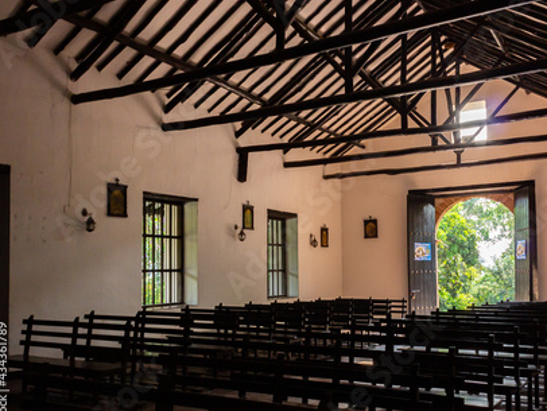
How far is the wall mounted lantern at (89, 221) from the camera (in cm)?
755.5
